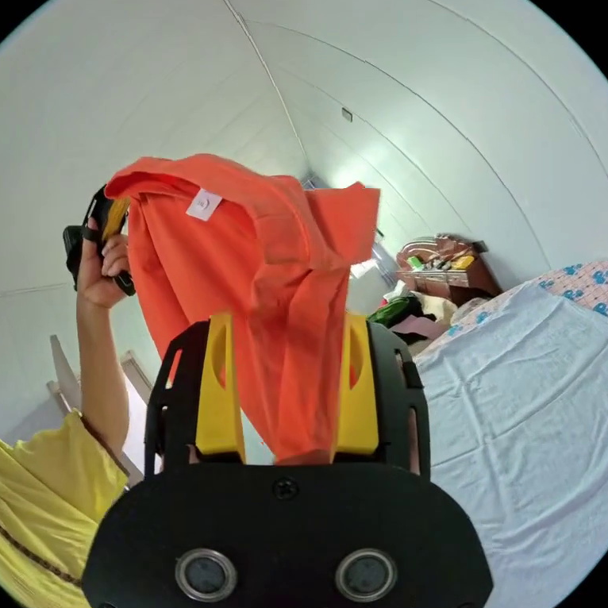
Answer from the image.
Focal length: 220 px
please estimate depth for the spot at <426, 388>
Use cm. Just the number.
71.0

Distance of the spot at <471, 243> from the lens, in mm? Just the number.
1176

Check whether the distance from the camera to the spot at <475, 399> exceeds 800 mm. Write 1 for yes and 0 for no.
0

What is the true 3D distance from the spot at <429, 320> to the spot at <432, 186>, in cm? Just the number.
93.8

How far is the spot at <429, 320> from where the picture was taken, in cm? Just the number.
151.0

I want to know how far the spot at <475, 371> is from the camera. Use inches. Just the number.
22.9

